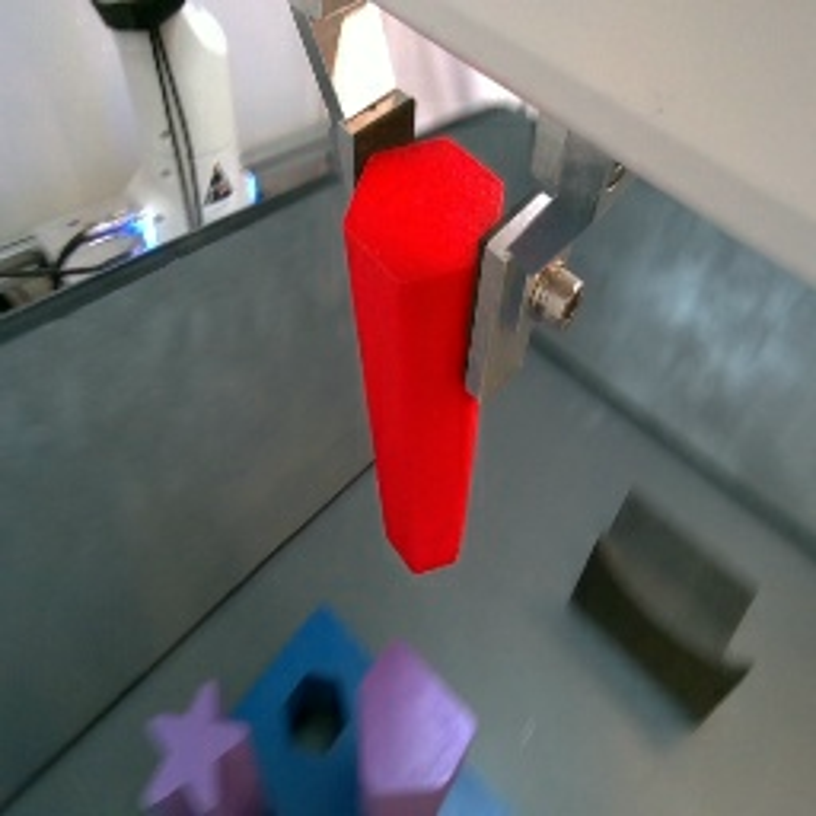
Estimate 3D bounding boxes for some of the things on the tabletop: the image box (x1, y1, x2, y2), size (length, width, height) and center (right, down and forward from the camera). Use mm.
1. dark gray curved block: [574, 494, 755, 720]; [118, 107, 64]; [224, 117, 432] mm

